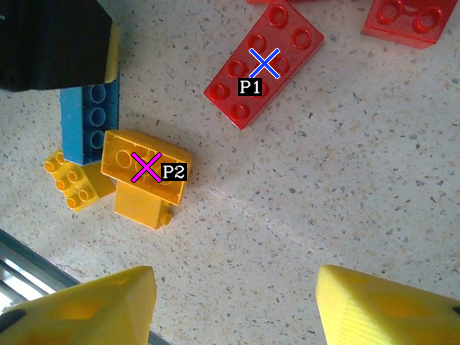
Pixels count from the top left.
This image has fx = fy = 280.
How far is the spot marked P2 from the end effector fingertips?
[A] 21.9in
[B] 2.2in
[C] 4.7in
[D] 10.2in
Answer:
C
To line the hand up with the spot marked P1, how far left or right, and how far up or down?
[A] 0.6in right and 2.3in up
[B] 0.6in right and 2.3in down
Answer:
A
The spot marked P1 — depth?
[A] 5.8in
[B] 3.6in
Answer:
A
